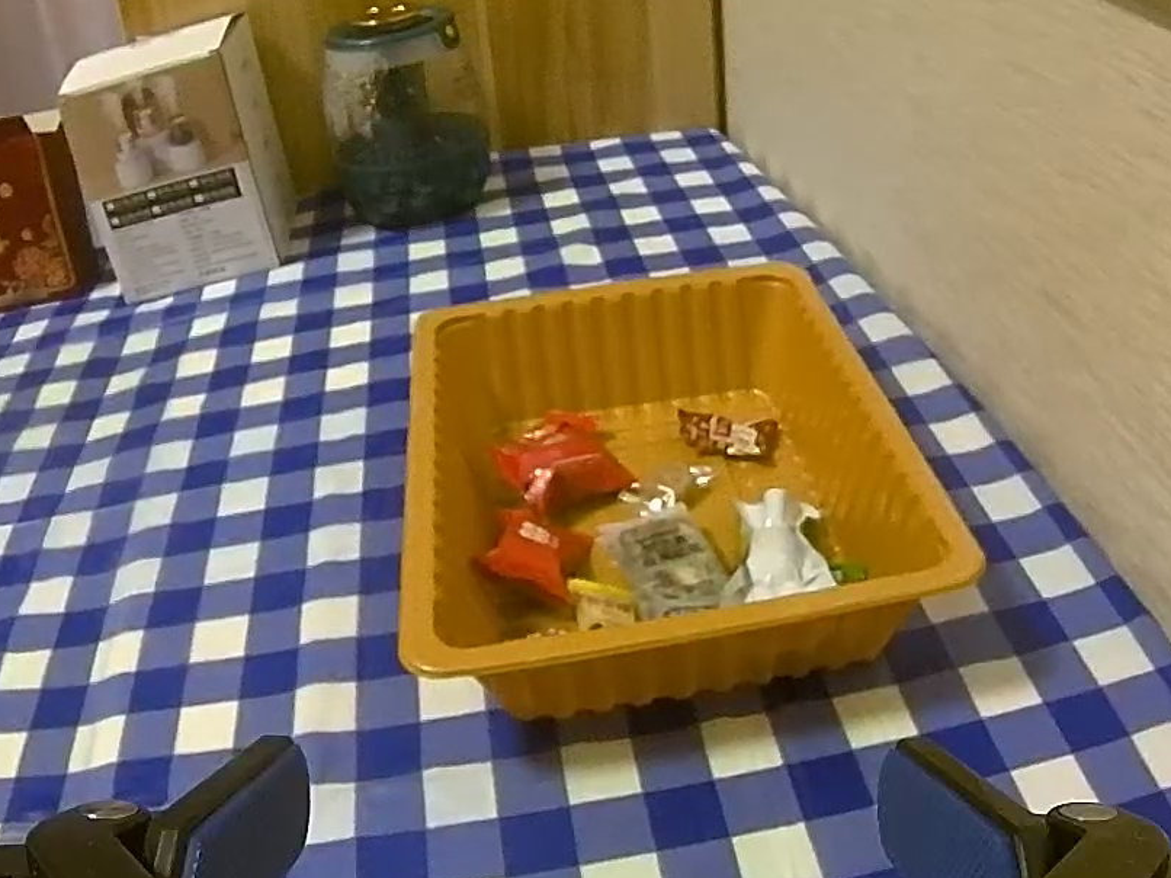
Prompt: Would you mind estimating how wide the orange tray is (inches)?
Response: 8.4

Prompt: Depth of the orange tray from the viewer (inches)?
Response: 23.3

